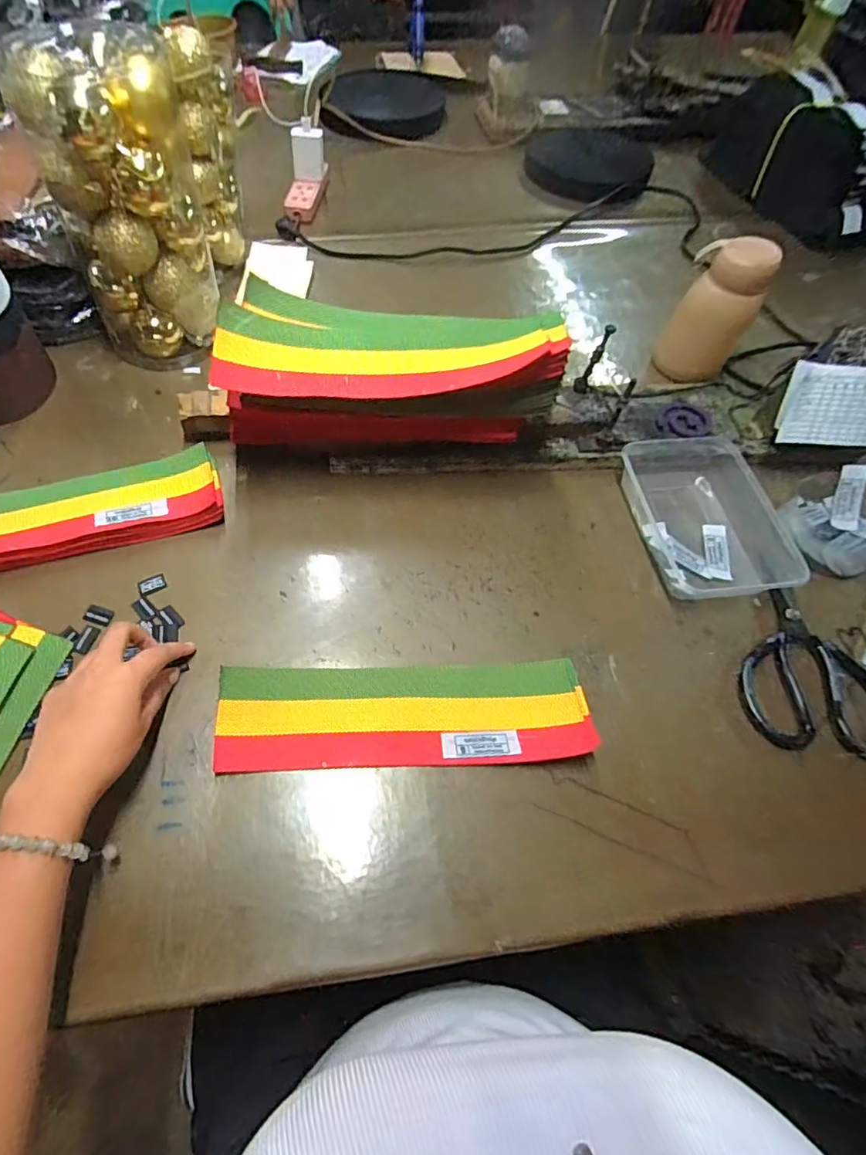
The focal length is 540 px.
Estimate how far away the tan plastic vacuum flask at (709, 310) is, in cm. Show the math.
Opposite edges: (765, 238), (669, 382)
True span ~ 19.1 cm
Span in the image = sqrt((765 - 669)**2 + (382 - 238)**2) = 173 px
Depth = focal length * true span / span in the image = 540 * 19.1 / 173 = 59.6 cm
